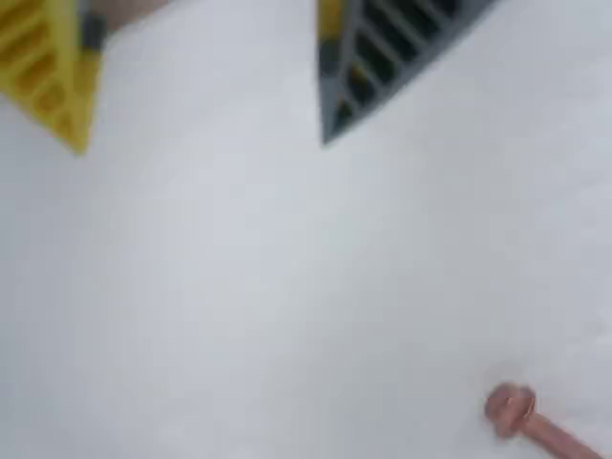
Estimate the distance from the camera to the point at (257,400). Approximately 29.9 cm.
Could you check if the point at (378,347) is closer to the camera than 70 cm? Yes.
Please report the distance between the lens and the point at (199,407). Approximately 29.9 cm.
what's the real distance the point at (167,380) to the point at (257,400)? Approximately 6.5 cm.
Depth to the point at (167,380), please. Approximately 30.5 cm.
